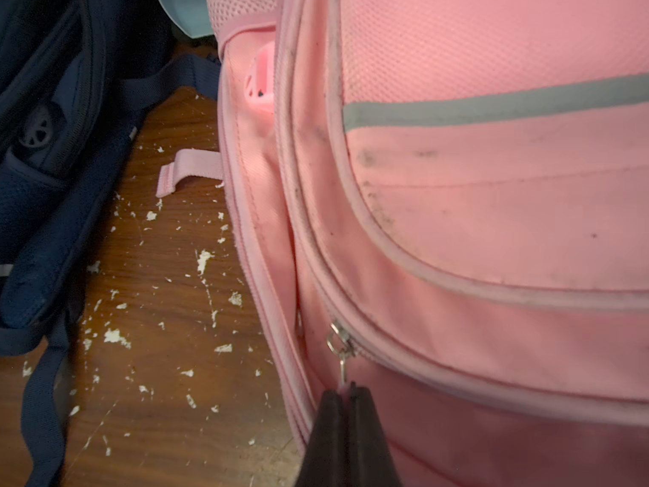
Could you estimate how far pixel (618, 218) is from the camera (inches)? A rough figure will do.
3 inches, roughly.

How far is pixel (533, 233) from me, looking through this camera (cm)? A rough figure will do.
That's 8 centimeters.

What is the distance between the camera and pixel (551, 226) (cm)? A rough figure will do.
Somewhere near 8 centimeters.

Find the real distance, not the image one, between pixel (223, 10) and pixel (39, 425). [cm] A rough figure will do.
Best guess: 29 centimeters.

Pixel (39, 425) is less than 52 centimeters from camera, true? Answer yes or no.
Yes

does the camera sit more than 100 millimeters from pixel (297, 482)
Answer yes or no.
No

